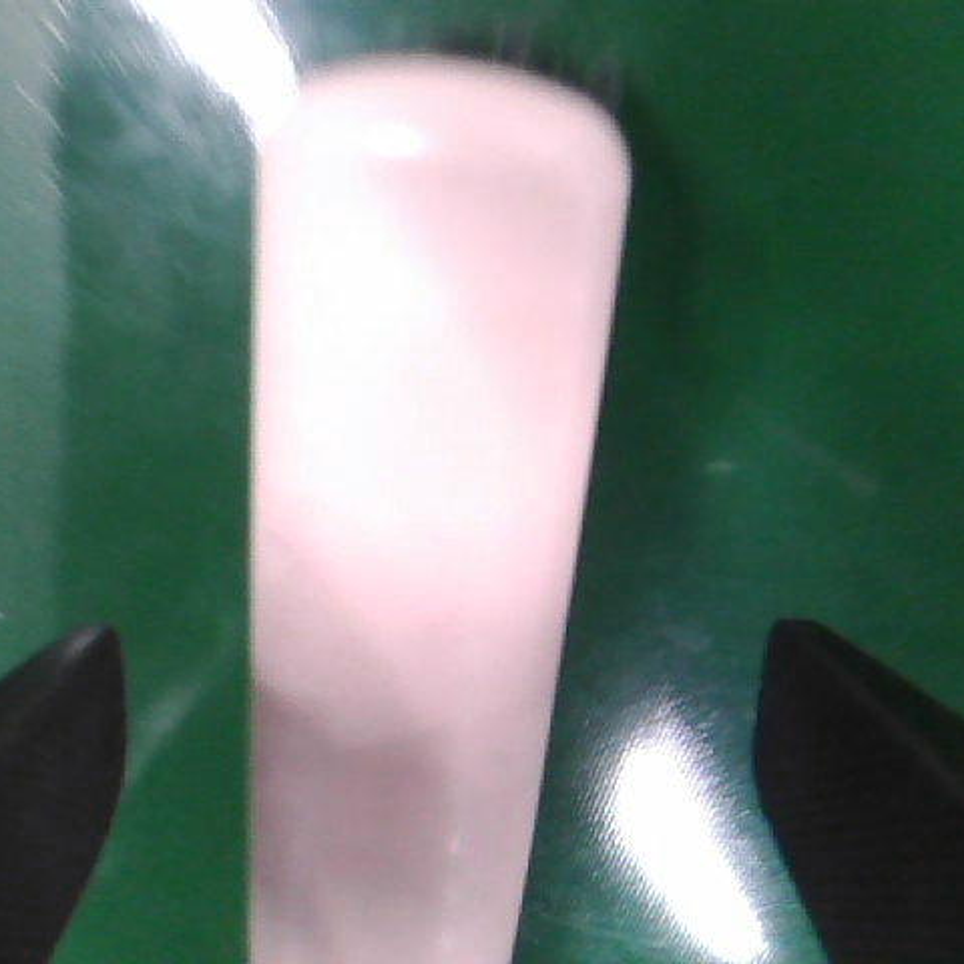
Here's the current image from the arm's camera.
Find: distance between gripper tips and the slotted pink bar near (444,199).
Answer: 5.9cm.
